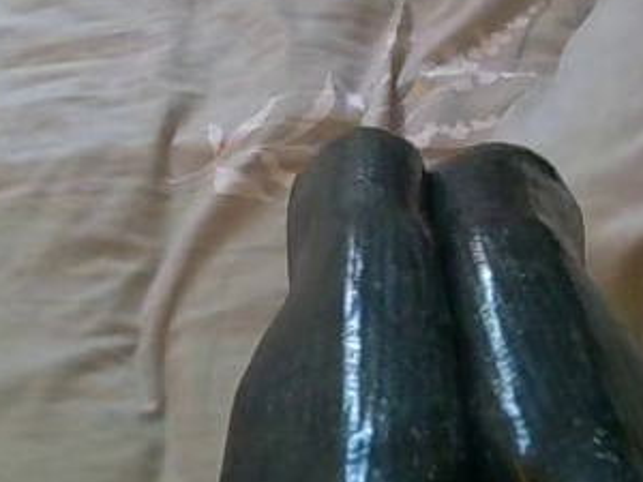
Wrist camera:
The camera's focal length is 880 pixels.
What's the camera's distance to the spot at pixel x=633, y=129?
35 centimeters
Am I right that the spot at pixel x=43, y=204 is closer to the camera than the spot at pixel x=569, y=108, or not?
no
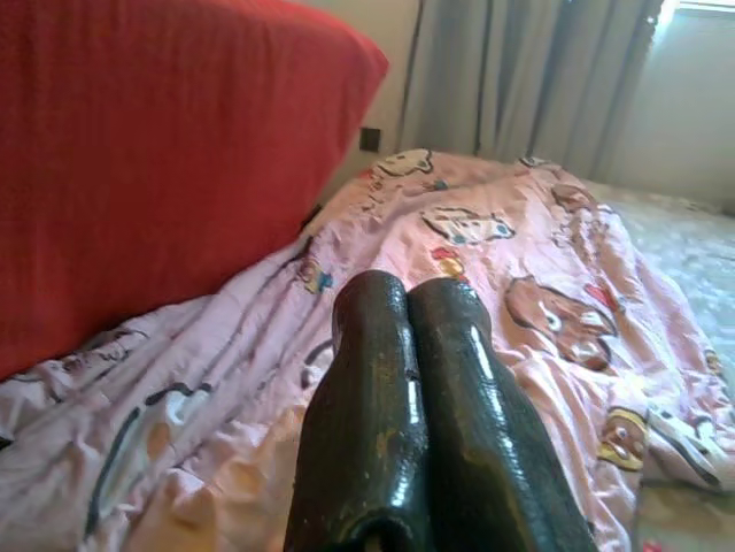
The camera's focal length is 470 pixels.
What's the camera's distance to the spot at pixel x=134, y=343?
48 centimeters
Am I right that the spot at pixel x=172, y=299 is closer to the camera than the spot at pixel x=172, y=389, or not?
no
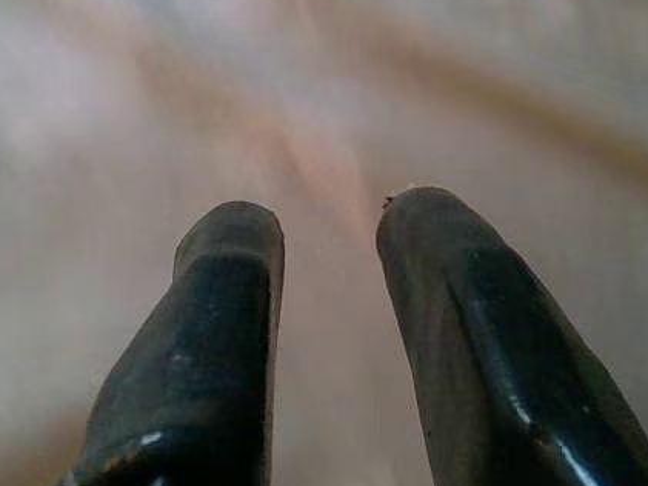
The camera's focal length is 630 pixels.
What's the camera's distance to the spot at pixel x=416, y=214?
9 centimeters
